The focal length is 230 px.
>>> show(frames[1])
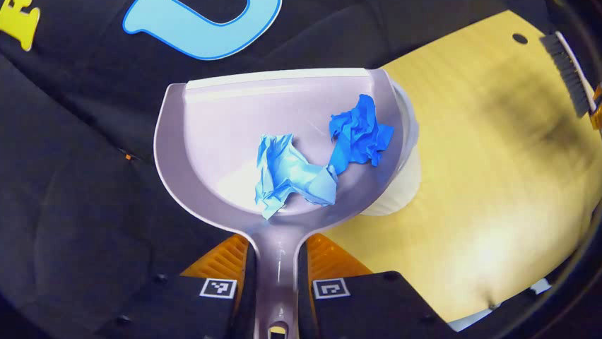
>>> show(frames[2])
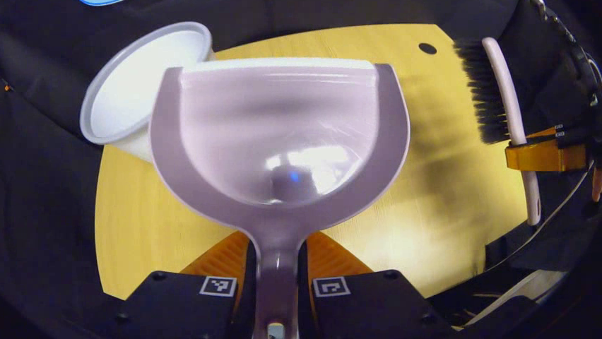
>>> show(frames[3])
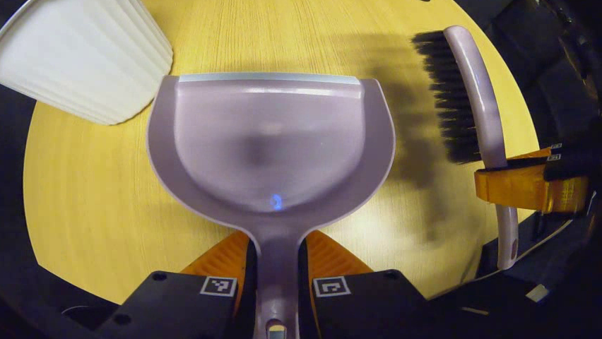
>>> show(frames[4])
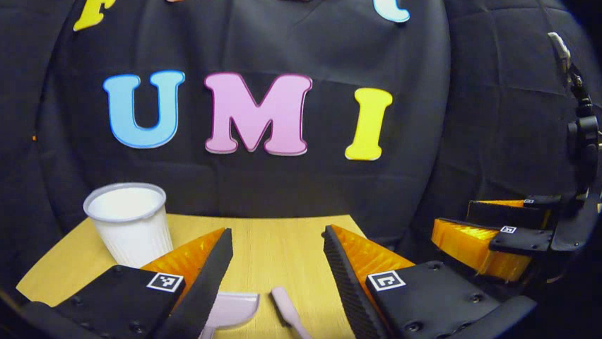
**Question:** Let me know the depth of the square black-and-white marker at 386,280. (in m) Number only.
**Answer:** 0.076

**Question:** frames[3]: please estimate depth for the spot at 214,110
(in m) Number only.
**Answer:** 0.144

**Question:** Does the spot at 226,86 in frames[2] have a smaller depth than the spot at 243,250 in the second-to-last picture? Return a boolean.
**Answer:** false

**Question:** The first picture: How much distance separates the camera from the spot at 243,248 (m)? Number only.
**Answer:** 0.109

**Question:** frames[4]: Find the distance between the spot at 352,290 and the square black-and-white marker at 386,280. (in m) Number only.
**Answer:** 0.016

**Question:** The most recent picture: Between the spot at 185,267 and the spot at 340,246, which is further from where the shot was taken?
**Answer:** spot at 340,246

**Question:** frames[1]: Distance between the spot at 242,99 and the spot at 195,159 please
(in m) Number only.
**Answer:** 0.060

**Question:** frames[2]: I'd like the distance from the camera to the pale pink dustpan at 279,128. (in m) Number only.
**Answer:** 0.154

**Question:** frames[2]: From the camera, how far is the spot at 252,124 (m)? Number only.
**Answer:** 0.151

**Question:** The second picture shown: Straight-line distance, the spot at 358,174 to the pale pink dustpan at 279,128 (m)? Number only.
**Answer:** 0.066

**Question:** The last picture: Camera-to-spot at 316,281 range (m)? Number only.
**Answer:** 0.413

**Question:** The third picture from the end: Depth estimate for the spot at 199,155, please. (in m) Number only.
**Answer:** 0.142

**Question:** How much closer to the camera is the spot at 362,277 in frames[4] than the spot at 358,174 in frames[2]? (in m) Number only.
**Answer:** 0.063

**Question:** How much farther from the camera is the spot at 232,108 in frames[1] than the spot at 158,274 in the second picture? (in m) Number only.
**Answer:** 0.081

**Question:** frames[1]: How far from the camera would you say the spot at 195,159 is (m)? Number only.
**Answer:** 0.147

